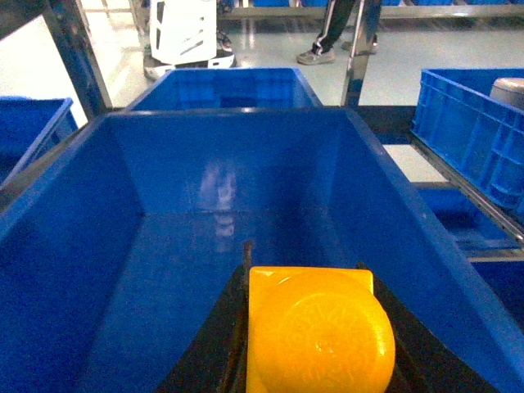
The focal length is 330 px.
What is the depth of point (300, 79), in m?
0.722
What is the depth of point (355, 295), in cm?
6.5
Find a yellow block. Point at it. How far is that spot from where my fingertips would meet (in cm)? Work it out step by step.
Where the fingertips would meet: at (297, 278), depth: about 10.0 cm
Yellow block: at (315, 331), depth: about 6.4 cm
Forward = object depth - fingertip depth = 6.4 - 10.0 = -3.6 cm
Right of the fingertips: about 0.0 cm
Down from the fingertips: about 0.2 cm
Straight-line distance = sqrt(forward^2 + right^2 + down^2) = sqrt((-3.6)^2 + 0.0^2 + 0.2^2) = 3.6 cm
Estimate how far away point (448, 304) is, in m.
0.221
